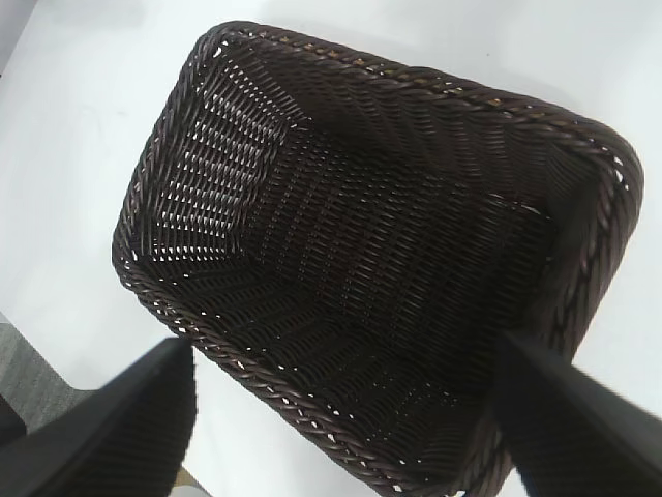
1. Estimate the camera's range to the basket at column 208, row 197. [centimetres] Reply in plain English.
The z-distance from the camera to the basket at column 208, row 197 is 40.0 centimetres.
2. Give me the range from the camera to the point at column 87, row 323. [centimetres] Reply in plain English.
The point at column 87, row 323 is at a depth of 49.4 centimetres.
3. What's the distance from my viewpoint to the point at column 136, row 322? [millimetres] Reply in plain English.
From the viewpoint of this photo, the point at column 136, row 322 is 468 millimetres away.
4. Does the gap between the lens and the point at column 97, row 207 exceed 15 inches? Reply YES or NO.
YES.
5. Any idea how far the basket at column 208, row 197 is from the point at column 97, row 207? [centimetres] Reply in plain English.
Measured point to point, the basket at column 208, row 197 and the point at column 97, row 207 are 18.8 centimetres apart.
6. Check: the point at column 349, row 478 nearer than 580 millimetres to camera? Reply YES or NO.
YES.
